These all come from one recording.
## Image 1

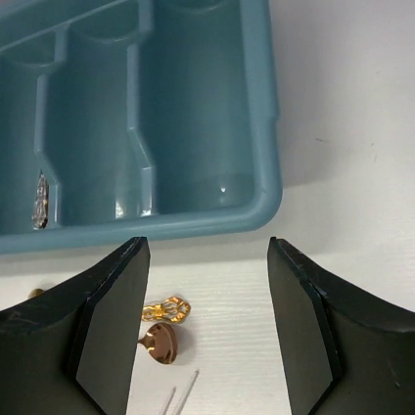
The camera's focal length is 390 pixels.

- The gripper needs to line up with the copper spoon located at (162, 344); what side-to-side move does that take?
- Left: 4.3 centimeters
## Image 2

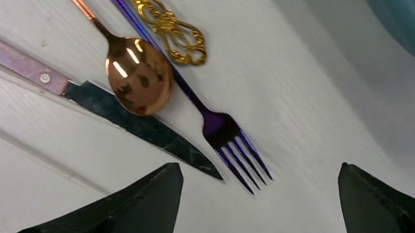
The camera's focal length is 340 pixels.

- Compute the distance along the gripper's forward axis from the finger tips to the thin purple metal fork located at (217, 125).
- 7.0 centimeters
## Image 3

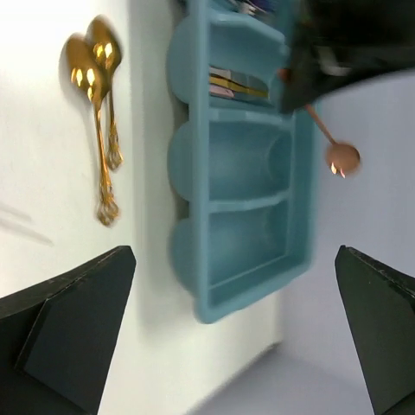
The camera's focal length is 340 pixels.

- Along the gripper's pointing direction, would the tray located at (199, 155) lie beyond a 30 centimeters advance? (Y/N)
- N
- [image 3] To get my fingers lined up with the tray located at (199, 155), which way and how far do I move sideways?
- Left: 3.7 centimeters
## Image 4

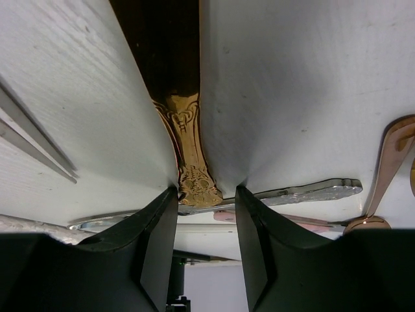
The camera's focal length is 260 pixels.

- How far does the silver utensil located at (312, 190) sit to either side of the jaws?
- Right: 6.1 centimeters
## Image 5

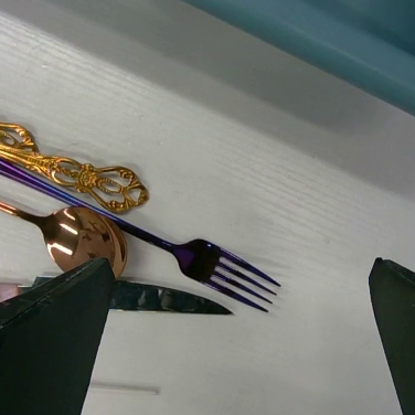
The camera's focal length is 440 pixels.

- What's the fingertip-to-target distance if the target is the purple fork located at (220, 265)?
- 10.6 centimeters
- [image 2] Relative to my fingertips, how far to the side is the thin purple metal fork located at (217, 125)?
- Left: 2.8 centimeters
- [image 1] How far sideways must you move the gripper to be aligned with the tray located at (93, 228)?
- Left: 10.0 centimeters
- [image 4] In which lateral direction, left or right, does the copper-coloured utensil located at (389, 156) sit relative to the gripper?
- Right
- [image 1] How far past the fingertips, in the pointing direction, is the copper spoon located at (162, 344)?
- 5.2 centimeters
